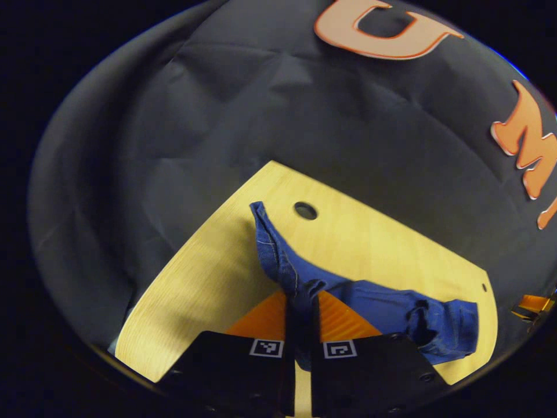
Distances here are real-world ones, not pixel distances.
- range the point at (426,125) to the point at (332,165): 143 millimeters
- depth reading for the point at (332,165): 244 millimeters
- depth of the point at (392,154): 190 millimeters
- depth reading for the point at (385,88): 136 millimeters
- estimated depth of the point at (451,164): 149 millimeters
- spatial distance the point at (162,211) to the point at (392,154): 412 millimeters
- the point at (193,176) observed depth: 301 millimeters
- Distance (the point at (451,164), the point at (193,176)): 394 millimeters
